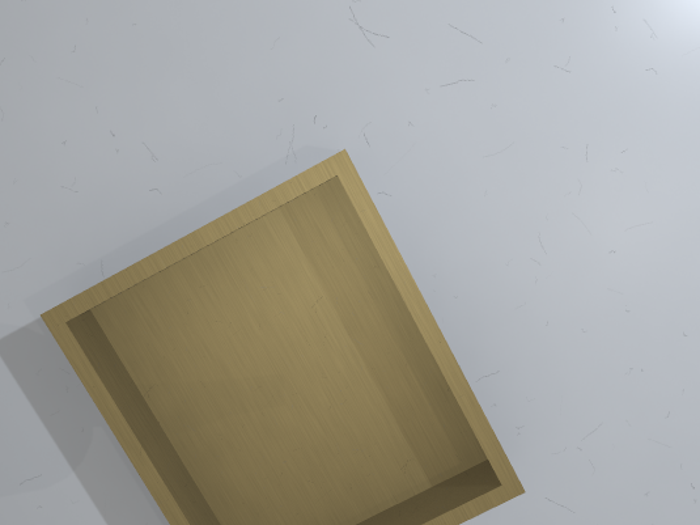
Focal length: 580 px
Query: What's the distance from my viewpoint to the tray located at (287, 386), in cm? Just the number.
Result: 22.3
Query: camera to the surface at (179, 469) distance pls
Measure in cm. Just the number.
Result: 22.2
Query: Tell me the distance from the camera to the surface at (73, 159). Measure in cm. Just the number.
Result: 21.3
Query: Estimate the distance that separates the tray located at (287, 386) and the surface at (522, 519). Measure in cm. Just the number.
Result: 10.9
